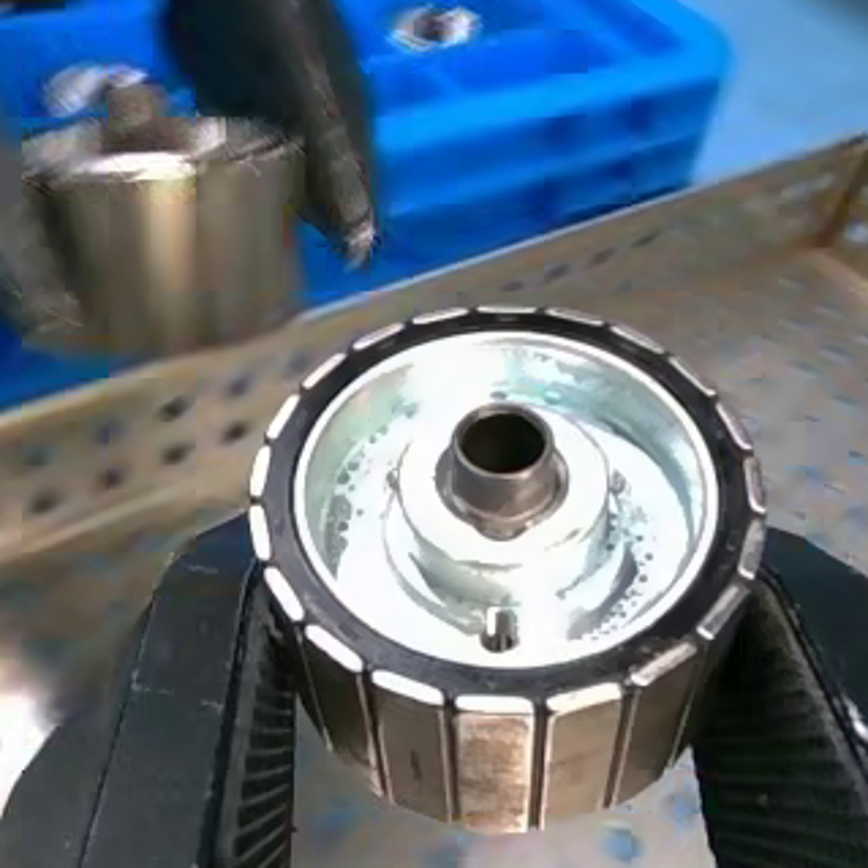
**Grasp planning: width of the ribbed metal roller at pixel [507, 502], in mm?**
36mm

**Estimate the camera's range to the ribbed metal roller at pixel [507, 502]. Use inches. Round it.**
3in

